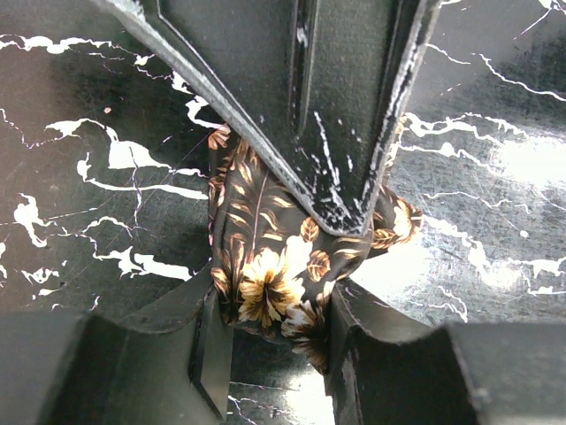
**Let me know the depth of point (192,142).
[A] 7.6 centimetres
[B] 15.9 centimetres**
[B]

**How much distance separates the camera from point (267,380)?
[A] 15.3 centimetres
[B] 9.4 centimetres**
[A]

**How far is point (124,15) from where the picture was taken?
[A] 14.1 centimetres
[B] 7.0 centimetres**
[B]

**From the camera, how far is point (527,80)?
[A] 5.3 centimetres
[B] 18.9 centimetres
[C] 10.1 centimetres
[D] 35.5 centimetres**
[B]

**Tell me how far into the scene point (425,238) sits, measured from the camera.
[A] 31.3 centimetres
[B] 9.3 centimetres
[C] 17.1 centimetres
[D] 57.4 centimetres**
[C]

